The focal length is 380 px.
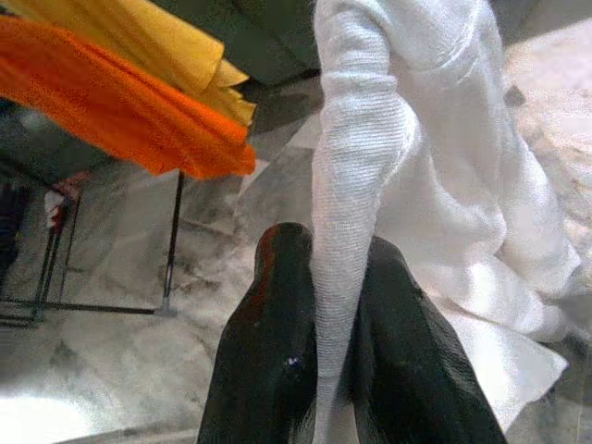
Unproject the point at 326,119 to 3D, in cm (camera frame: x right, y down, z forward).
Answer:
(0.5, -1.9, 6.9)

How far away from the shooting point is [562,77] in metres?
0.75

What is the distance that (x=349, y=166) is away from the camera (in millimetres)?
64

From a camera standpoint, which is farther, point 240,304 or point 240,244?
point 240,244

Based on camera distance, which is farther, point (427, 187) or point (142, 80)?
point (142, 80)

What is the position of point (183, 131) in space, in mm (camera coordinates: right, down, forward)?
(-221, -171, 714)

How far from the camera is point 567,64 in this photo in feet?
2.48

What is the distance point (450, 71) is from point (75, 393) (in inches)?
58.27

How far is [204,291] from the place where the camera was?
1.04m

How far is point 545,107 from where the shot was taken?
0.75m

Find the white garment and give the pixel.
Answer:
[435,185]

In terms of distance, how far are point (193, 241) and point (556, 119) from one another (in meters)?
0.95

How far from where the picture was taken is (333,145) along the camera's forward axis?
0.215 feet

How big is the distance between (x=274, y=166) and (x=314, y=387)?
1008mm

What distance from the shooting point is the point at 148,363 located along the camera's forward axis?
107.5 cm

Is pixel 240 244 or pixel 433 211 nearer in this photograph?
pixel 433 211

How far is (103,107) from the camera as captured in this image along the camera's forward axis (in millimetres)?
635

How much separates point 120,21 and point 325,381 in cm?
71.0
